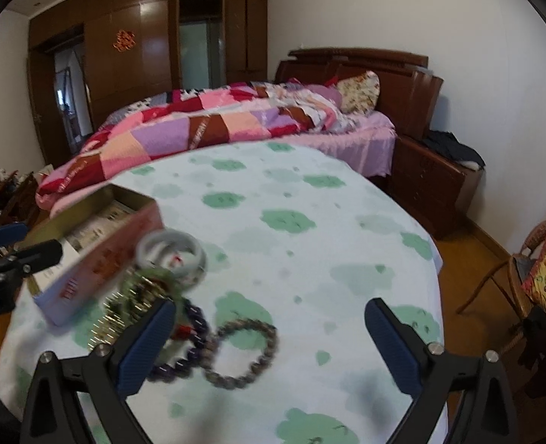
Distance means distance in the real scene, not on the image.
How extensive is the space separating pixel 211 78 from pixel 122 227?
402.5 centimetres

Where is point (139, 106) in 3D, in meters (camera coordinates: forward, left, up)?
(1.575, 1.128, 1.008)

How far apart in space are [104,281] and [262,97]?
1.453 m

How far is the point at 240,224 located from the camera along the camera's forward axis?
11.60 inches

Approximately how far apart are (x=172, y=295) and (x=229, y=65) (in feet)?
11.369

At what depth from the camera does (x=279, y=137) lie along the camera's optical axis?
105.9 centimetres

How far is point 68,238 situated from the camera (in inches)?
9.99

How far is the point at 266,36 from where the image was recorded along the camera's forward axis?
8.869 ft

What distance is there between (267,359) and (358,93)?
168.5cm

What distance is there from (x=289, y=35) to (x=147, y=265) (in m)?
3.273

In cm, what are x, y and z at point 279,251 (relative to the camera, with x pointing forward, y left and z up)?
(25.7, -0.7, -3.2)

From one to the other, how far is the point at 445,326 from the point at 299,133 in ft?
3.801

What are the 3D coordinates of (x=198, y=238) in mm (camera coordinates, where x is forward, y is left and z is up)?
(276, 92, -19)

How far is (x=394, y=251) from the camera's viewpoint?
24.2 centimetres

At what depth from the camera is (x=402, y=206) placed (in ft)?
4.464

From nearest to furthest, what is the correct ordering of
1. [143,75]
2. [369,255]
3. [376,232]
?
[369,255], [376,232], [143,75]

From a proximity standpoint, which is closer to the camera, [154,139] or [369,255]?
[369,255]

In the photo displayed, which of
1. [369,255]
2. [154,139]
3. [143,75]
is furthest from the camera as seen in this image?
[143,75]

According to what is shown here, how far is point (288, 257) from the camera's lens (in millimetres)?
248

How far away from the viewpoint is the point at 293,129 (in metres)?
1.097

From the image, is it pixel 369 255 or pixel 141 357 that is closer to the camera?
pixel 141 357

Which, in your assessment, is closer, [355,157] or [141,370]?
[141,370]

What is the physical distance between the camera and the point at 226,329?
0.583 ft
